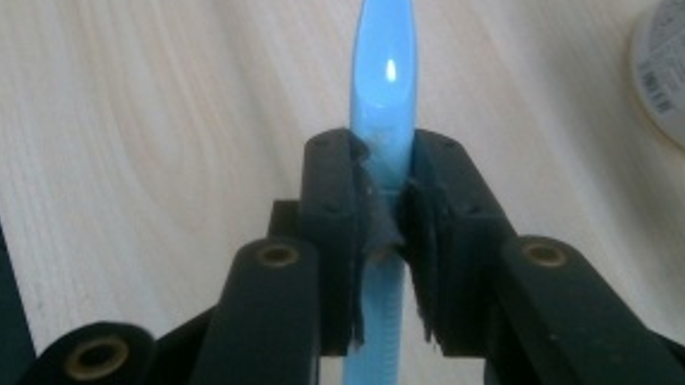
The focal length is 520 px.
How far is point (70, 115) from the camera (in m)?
0.190
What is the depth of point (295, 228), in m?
0.079
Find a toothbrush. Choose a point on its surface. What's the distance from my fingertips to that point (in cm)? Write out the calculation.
Where the fingertips would meet: at (370, 166), depth ≈ 11.2 cm
Toothbrush: at (386, 3), depth ≈ 9.4 cm
Forward = object depth - fingertip depth = 9.4 - 11.2 = -1.8 cm
Right of the fingertips ≈ 0.2 cm
Down from the fingertips ≈ -3.1 cm
Straight-line distance = √(forward² + right² + down²) = √((-1.8)² + 0.2² + (-3.1)²) = 3.6 cm
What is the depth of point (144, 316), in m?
0.174
